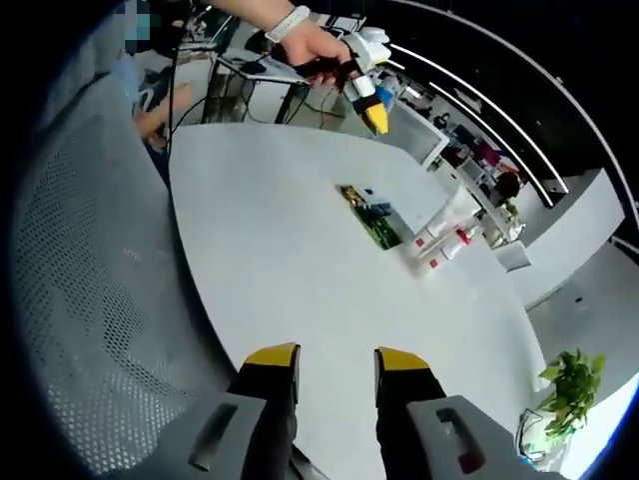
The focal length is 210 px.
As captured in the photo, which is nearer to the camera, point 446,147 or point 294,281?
point 294,281

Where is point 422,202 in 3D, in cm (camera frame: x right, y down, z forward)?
(31.5, -16.9, 68.0)

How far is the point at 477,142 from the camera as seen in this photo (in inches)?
135.66

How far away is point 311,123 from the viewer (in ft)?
8.535

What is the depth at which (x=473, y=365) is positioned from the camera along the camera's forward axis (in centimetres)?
34.1

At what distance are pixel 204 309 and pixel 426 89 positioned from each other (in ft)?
21.062

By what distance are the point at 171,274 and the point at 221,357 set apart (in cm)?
11.4

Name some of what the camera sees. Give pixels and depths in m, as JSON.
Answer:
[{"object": "flat packets", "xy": [371, 219], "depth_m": 0.442}]

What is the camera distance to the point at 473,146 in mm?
3650

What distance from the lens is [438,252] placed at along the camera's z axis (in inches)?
14.28

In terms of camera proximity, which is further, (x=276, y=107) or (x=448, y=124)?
(x=448, y=124)

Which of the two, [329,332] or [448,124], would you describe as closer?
[329,332]

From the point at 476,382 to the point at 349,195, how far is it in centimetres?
51.7

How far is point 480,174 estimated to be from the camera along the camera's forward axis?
3.157m

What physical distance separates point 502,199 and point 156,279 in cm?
442.0

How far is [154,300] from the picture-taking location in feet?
0.548

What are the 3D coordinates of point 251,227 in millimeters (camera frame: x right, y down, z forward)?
(-118, -34, 290)

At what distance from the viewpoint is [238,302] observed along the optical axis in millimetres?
220
